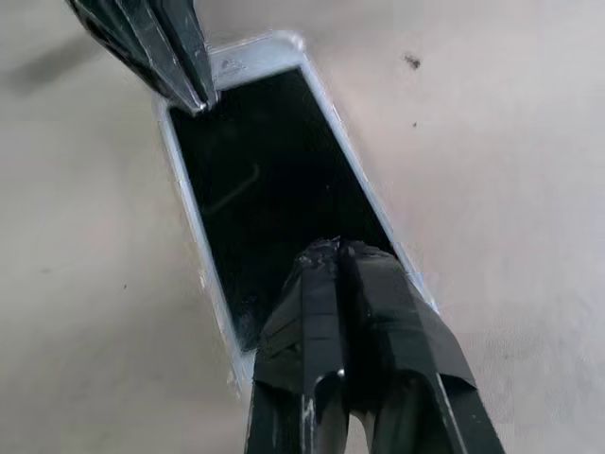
Question: Of the spot at pixel (328, 65) and the spot at pixel (596, 400), which has the smaller depth? Answer in a sentence.
Answer: Of the spot at pixel (328, 65) and the spot at pixel (596, 400), the lower depth value goes to the spot at pixel (596, 400).

Question: How far does the spot at pixel (387, 320) lie from the point of view of this shot in centimeters? Answer in a sentence.
Answer: From the viewpoint of this photo, the spot at pixel (387, 320) is 6.2 centimeters away.

Question: Which one is deeper in the image, the spot at pixel (157, 53) or the spot at pixel (259, 148)? Answer in a sentence.
Answer: Out of the spot at pixel (259, 148) and the spot at pixel (157, 53), the one further from the camera is the spot at pixel (259, 148).

Question: Need depth of the spot at pixel (79, 336) from the camera. In centimeters, please. Answer in a sentence.
Answer: The z-distance from the camera to the spot at pixel (79, 336) is 11.3 centimeters.

Question: What's the range from the camera to the spot at pixel (214, 264) in centimeters? Answer in a sentence.
Answer: The spot at pixel (214, 264) is at a depth of 11.5 centimeters.

Question: What distance separates the spot at pixel (79, 336) from the spot at pixel (596, 400) in centimeters? Answer in a sentence.
Answer: Between the spot at pixel (79, 336) and the spot at pixel (596, 400), the distance is 15.0 centimeters.

